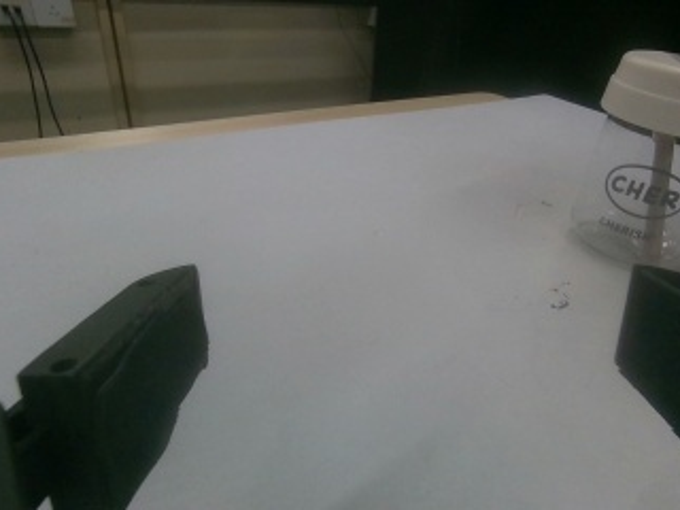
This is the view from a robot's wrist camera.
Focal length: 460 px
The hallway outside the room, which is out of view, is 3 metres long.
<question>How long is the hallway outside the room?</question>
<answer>The hallway is 3 metres long.</answer>
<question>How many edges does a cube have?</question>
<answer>A cube has twelve edges.</answer>
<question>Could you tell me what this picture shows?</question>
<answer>Two gripper fingers reach over a pale tabletop, with a clear lidded container at the right and a wall with a socket and cables in the background.</answer>
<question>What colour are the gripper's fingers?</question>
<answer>Dark, nearly black</answer>
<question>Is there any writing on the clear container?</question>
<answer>Yes, there is dark lettering printed on it.</answer>
<question>Which is nearer to the camera, would you say: the spot at pixel (234, 241) or the spot at pixel (379, 175)?</question>
<answer>The spot at pixel (234, 241).</answer>
<question>how far between the tumbler at (664, 179) and the spot at pixel (234, 241)
Round it.</question>
<answer>Around 10 in.</answer>
<question>Which object lies further away from the lens, the tumbler at (664, 179) or the spot at pixel (440, 345)?</question>
<answer>The tumbler at (664, 179).</answer>
